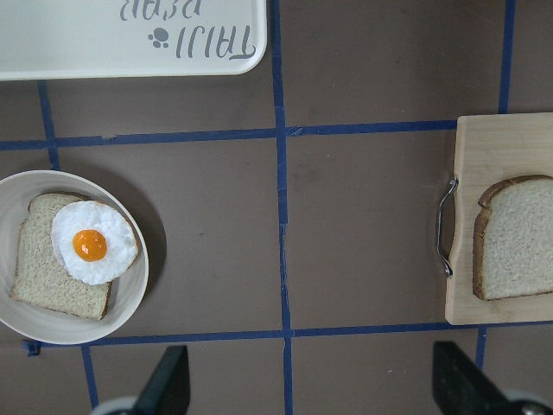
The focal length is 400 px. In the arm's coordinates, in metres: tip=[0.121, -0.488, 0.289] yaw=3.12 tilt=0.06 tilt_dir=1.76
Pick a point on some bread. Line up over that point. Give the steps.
Bread: pixel (513, 224)
Spot straight below the gripper: (285, 214)
Offset right in the picture ≈ 0.242 m
Offset up in the picture ≈ -0.012 m
Picture right, in the arm's axes = (cos(yaw), sin(yaw)) = (cos(3.12), sin(3.12)) = (-1.000, 0.022)
Picture up, in the arm's axes = (-sin(yaw), cos(yaw)) = (-0.022, -1.000)
Move = offset right × picture right + offset up × picture up = 0.242 × (-1.000, 0.022) + (-0.012) × (-0.022, -1.000) = (-0.242, 0.017) m
New position = tip + move = (0.121, -0.488) + (-0.242, 0.017) = (-0.121, -0.471) m
Length of the move = √((-0.242)² + 0.017²) = 0.243 m
Lined up already (within 0.02 m)? 0.243 ≥ 0.02, so no
